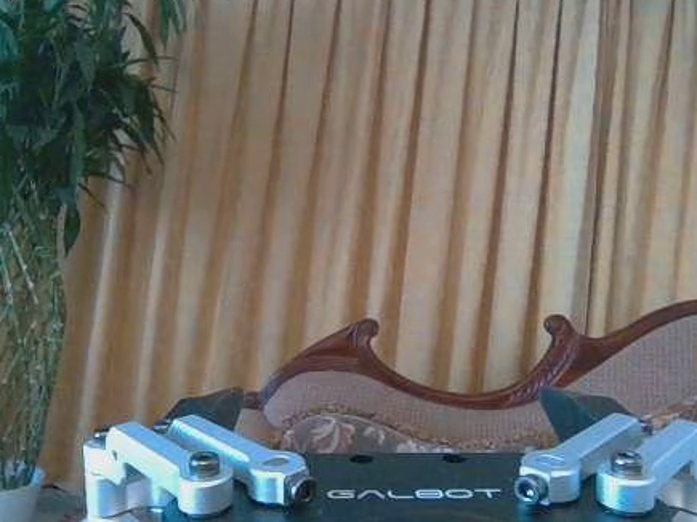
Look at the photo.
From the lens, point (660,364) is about 1.79 m away.
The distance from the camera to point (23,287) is 1.81 m.
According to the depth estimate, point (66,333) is 2.44 m from the camera.
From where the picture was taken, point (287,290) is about 2.45 m away.
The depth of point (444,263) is 2.40 m.
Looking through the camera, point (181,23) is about 2.47 m away.
